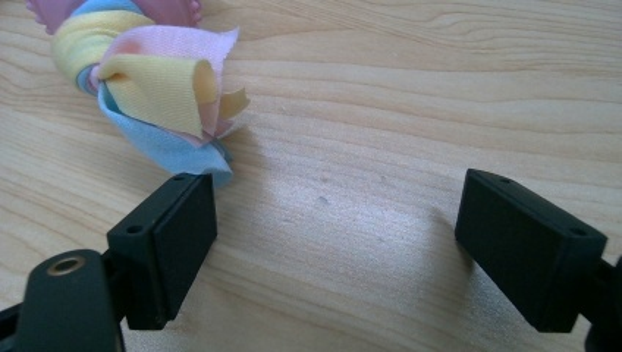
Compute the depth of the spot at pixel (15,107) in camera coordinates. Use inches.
4.9 in.
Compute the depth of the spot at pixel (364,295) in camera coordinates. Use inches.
3.7 in.
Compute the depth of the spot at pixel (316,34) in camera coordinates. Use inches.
5.7 in.
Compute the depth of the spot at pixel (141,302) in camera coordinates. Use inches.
2.4 in.
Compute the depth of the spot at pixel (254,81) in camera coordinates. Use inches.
5.2 in.
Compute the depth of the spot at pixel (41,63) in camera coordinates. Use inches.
5.4 in.
